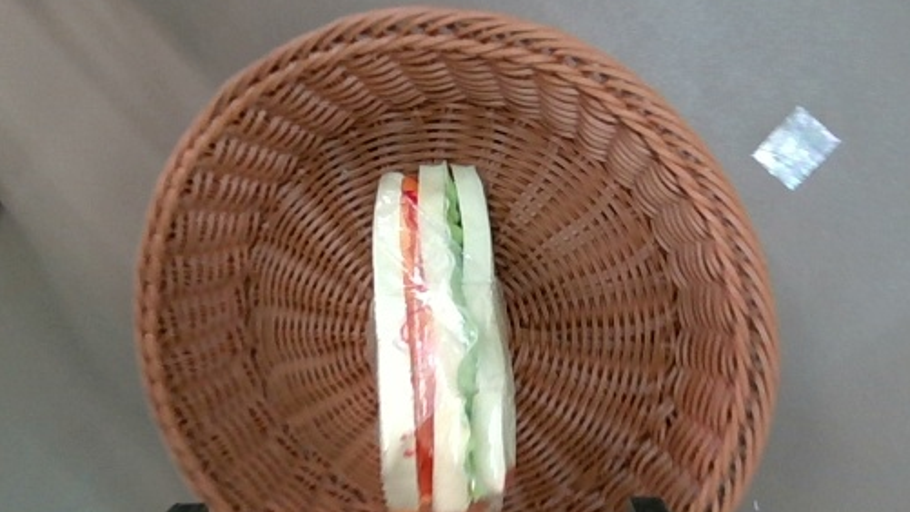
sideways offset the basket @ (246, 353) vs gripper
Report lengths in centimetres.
That's 10.3 centimetres left.

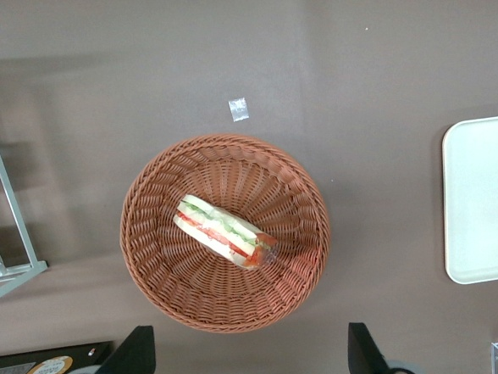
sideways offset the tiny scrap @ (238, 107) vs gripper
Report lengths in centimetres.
That's 3.8 centimetres left.

